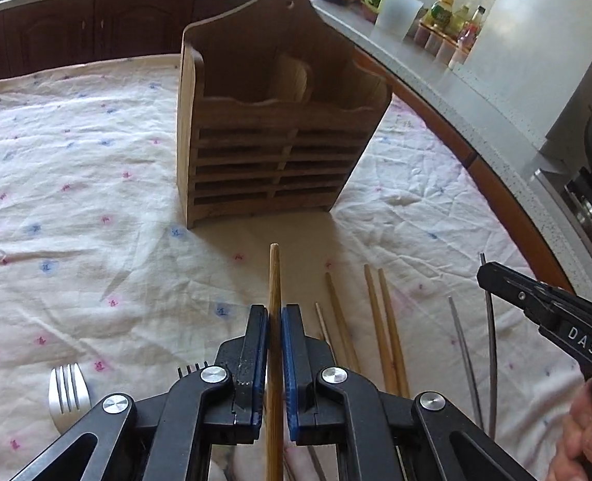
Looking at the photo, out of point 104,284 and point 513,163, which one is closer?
point 104,284

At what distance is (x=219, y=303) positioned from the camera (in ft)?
0.709

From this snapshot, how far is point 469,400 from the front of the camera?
8.79 inches

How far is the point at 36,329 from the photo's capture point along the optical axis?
15.5cm

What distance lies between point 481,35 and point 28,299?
3.583 feet

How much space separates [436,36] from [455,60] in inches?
4.73

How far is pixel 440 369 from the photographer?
0.236 metres

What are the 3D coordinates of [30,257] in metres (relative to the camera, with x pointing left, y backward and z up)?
(0.201, -0.181, -0.014)

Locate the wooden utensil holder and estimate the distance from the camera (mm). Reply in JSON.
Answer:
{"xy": [282, 137], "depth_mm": 210}

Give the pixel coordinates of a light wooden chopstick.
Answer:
[274,276]

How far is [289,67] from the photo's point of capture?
192 mm

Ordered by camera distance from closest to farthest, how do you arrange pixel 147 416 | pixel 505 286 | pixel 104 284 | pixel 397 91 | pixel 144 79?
pixel 147 416 < pixel 505 286 < pixel 104 284 < pixel 144 79 < pixel 397 91

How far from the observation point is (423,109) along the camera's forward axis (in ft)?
1.914

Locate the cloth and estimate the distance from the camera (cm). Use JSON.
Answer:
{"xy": [28, 204], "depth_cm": 20.4}

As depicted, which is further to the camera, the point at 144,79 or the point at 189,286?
the point at 144,79

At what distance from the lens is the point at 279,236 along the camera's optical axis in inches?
10.63

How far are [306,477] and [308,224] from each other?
20.8 centimetres

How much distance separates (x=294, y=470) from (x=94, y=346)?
0.489 feet

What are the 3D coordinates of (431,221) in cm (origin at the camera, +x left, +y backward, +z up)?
(-16.0, -35.2, 2.2)

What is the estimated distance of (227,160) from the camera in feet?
0.682
